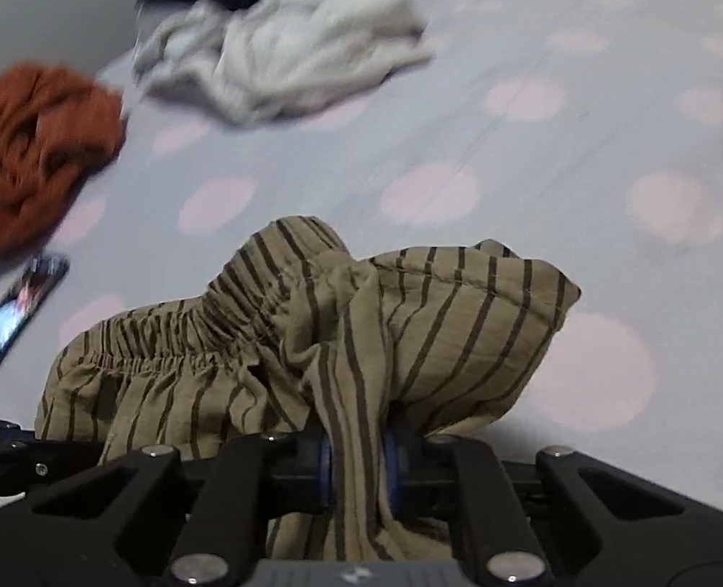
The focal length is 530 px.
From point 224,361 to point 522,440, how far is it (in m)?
0.154

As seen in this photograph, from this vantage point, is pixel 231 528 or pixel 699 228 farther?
pixel 699 228

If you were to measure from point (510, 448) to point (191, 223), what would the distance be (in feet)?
1.060

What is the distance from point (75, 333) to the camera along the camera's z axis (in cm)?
39.5

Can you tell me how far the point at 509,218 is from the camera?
350mm

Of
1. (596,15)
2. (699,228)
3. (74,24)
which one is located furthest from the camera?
(74,24)

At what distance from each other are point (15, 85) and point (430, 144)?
1.877 ft

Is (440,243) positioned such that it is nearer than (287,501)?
No

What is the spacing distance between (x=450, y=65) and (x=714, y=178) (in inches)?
11.87

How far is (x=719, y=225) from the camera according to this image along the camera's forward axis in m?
0.297

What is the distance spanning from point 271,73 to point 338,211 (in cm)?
21.1

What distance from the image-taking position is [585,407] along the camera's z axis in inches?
9.82

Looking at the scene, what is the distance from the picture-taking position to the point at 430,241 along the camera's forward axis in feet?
1.158

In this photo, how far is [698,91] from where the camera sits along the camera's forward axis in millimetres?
399

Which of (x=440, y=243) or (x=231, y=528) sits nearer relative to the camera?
(x=231, y=528)

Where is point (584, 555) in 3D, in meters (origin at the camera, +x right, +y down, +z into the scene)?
(0.029, 0.035, 0.061)

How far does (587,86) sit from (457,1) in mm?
318

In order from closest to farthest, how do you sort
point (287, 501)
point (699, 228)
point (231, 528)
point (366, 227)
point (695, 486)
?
point (231, 528) < point (287, 501) < point (695, 486) < point (699, 228) < point (366, 227)

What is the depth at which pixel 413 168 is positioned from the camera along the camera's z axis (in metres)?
0.413

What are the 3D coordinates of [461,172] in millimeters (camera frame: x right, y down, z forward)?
(75, -92, 396)

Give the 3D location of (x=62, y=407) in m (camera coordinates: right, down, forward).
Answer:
(-0.116, 0.045, 0.183)

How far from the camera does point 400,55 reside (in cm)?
52.8

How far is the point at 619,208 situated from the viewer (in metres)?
0.332
